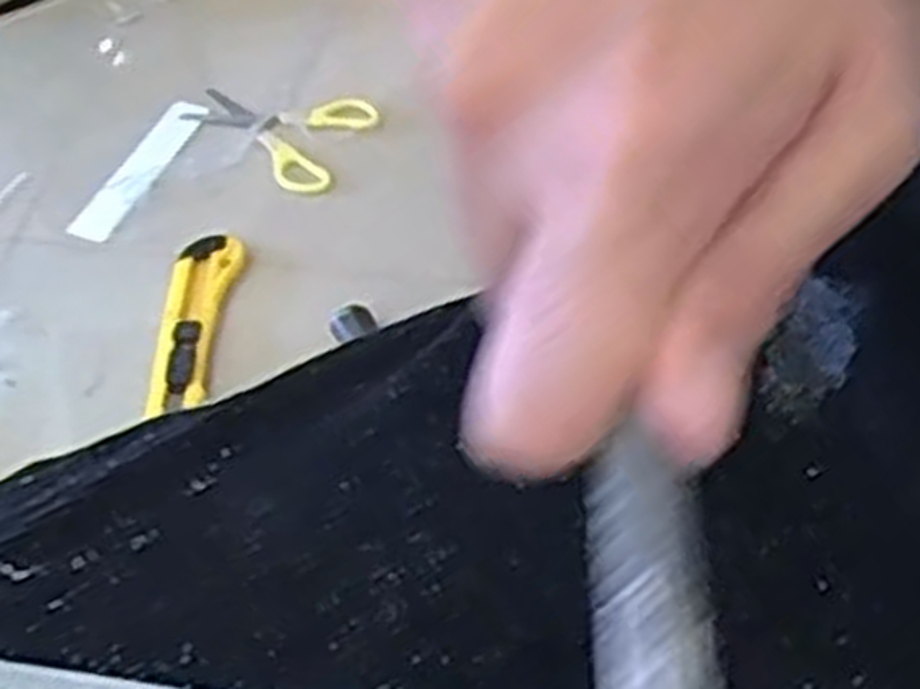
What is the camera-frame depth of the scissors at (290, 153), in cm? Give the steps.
Edge pixels: (201, 112), (382, 123)
Physical size across the view ≈ 11.7 cm
Apparent size = √((382 - 201)² + (123 - 112)²) = 181 px
Focal length ≈ 1280 px
Distance = focal length × physical size / apparent size = 1280 × 11.7 / 181 = 82.7 cm
